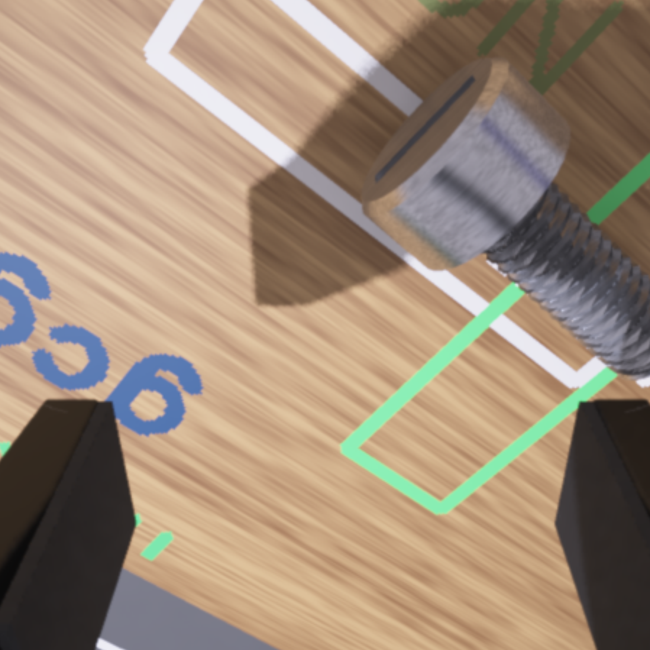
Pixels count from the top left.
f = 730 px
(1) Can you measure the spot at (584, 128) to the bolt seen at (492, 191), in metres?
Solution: 0.036 metres
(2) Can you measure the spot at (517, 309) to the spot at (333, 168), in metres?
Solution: 0.045 metres
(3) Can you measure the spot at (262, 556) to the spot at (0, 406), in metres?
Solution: 0.070 metres
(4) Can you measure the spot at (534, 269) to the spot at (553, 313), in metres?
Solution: 0.011 metres
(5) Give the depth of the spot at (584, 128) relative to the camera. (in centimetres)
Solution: 12.3 centimetres
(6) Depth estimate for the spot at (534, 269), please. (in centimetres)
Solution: 11.3 centimetres
